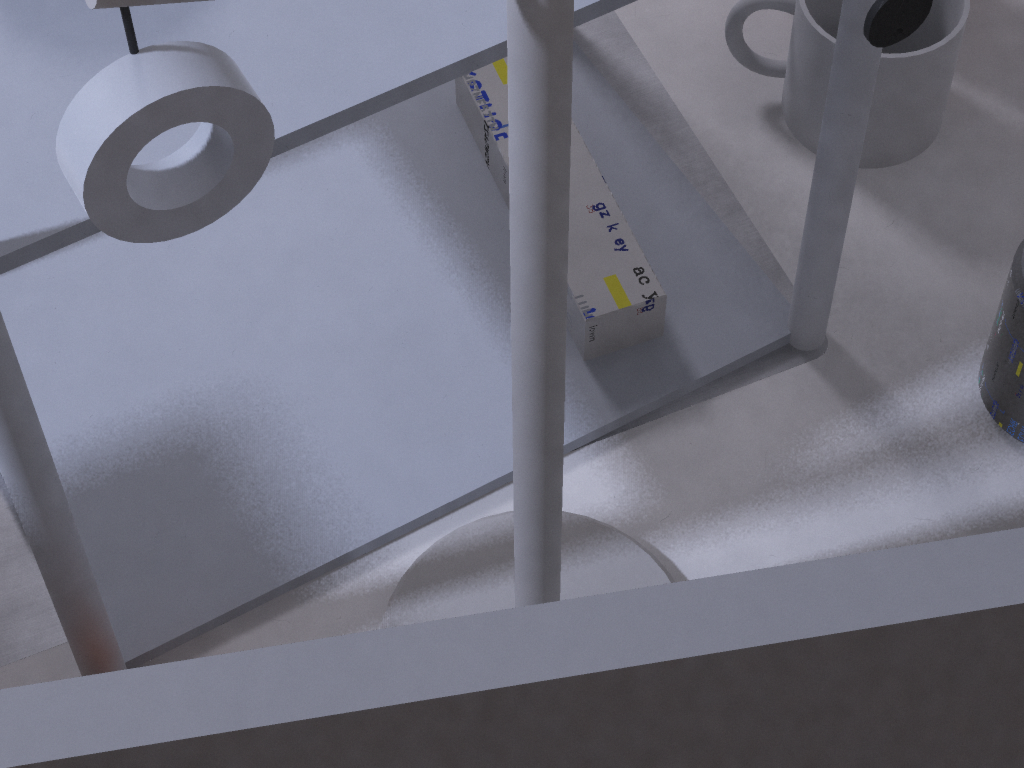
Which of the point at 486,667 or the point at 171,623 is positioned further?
the point at 171,623

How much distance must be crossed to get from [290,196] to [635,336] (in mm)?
211

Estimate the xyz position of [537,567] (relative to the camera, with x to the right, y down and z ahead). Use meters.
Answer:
(0.011, 0.079, 0.896)

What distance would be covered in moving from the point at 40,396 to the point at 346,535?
0.180 metres

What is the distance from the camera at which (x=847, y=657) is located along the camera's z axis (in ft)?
1.640

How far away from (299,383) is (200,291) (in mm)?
82

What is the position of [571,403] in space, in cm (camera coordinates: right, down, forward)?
(3.0, 1.0, 105.8)

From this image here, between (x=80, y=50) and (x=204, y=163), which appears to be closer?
(x=204, y=163)

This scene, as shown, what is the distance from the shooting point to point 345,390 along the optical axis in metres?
1.064

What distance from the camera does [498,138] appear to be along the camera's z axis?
111.2cm

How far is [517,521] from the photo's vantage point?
87.4 centimetres

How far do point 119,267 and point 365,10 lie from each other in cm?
36.1

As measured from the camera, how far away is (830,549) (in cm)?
101.9

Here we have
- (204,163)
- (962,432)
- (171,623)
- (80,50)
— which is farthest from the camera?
(962,432)

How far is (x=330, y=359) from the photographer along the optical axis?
107.5cm

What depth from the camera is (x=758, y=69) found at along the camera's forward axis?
3.833 feet

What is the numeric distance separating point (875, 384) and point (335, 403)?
27.8cm

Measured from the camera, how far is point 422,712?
1.589 feet

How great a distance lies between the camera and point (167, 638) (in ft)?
3.227

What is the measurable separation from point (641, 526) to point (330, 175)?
0.274 m

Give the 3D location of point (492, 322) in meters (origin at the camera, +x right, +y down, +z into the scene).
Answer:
(-0.010, -0.032, 1.087)

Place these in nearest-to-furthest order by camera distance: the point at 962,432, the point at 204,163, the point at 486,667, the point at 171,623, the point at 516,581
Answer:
the point at 486,667 → the point at 204,163 → the point at 516,581 → the point at 171,623 → the point at 962,432
